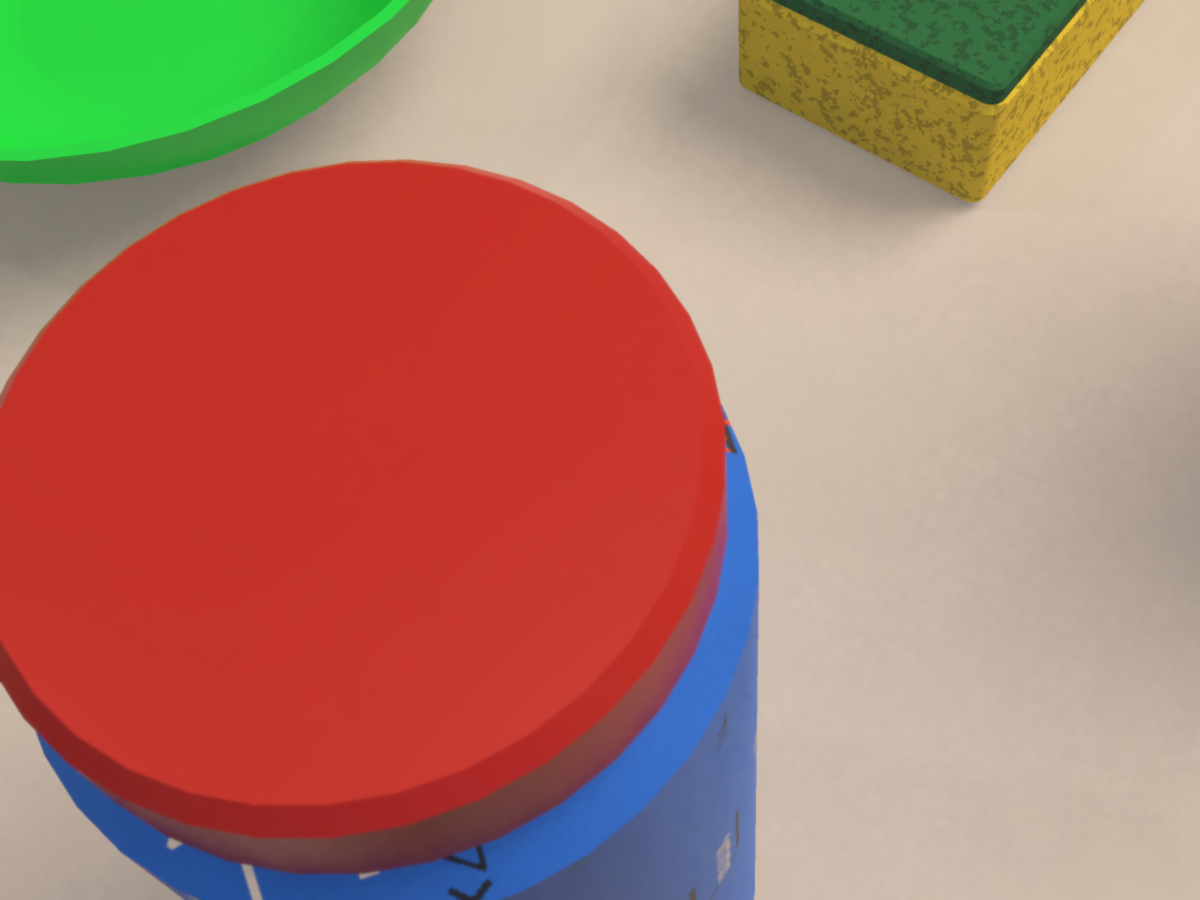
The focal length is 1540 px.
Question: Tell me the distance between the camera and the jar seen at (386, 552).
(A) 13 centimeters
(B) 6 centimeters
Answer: (A)

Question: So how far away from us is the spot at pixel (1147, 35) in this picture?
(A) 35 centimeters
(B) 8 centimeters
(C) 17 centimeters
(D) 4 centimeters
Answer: (A)

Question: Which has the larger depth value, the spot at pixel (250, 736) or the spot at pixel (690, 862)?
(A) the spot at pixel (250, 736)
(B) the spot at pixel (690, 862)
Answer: (B)

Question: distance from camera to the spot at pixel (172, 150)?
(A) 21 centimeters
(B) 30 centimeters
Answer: (B)

